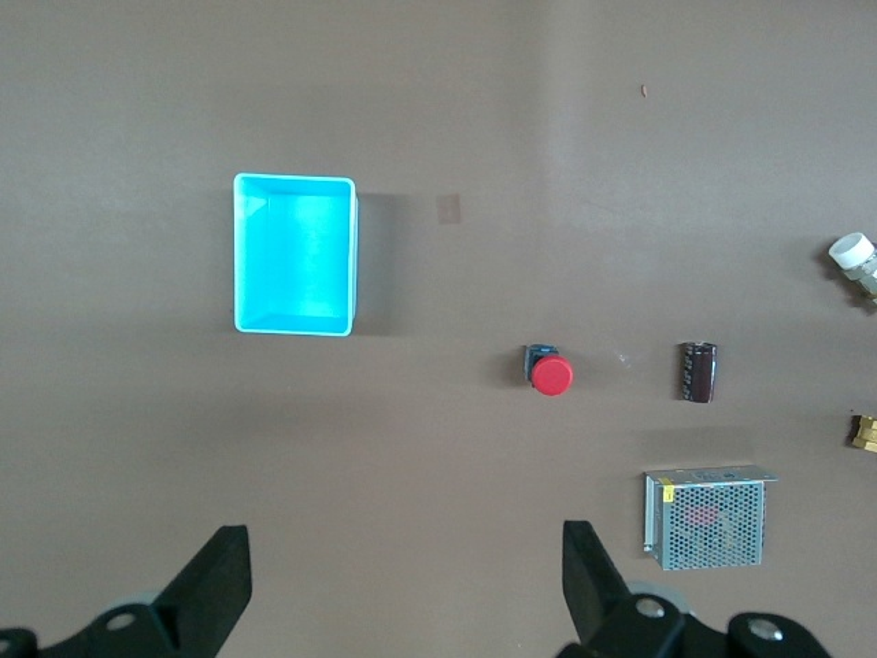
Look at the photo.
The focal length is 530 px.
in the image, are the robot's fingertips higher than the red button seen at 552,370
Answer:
no
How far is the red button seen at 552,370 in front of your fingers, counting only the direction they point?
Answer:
0.335 m
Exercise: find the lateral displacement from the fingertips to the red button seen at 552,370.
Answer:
right 0.113 m
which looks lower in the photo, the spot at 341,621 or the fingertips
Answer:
the spot at 341,621
